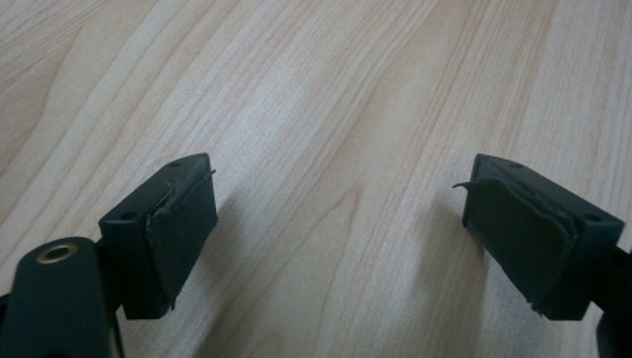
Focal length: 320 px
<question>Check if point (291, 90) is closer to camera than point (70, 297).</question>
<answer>No</answer>
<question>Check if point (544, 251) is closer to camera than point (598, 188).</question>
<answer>Yes</answer>
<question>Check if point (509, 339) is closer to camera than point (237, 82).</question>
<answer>Yes</answer>
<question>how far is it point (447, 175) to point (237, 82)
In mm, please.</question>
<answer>85</answer>
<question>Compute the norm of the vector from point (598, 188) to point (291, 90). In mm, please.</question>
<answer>113</answer>
